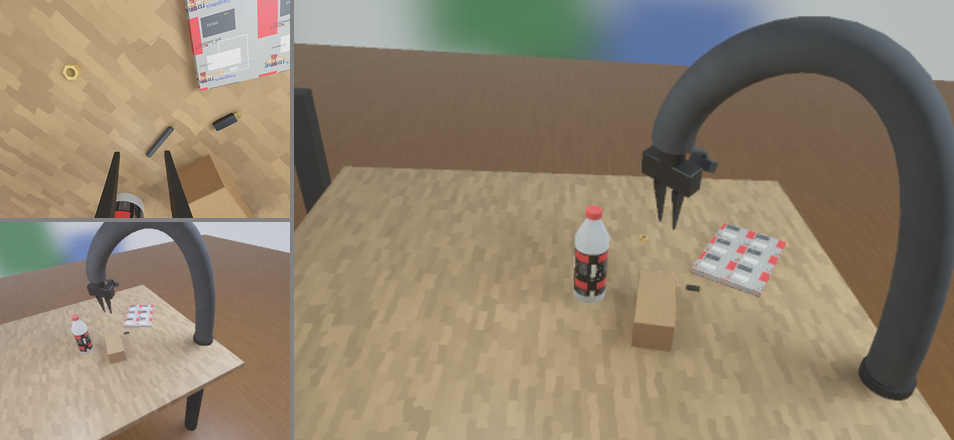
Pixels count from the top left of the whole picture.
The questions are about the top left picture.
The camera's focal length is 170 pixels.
Input: How far is the nut from the end effector fingertips?
[a] 11 in
[b] 5 in
[c] 2 in
Output: b
Input: How far must I translate sideways so my jaws align with the plug?
[a] right: 4 in
[b] left: 4 in
Output: a
Input: How far must I push the gripper forward so the fingertips line up with the driver bit?
[a] 6 in
[b] 12 in
[c] 3 in
[d] 25 in
Output: c
Input: Tell me the gap between the fingertips and the box.
[a] 3 in
[b] 5 in
Output: b
Input: how far ahead of the gripper tips is the plug along its axis
[a] 3 in
[b] 2 in
[c] 1 in
Output: a
Input: Should you shift left or right to be lined up with the driver bit?
[a] right
[b] left
Output: a
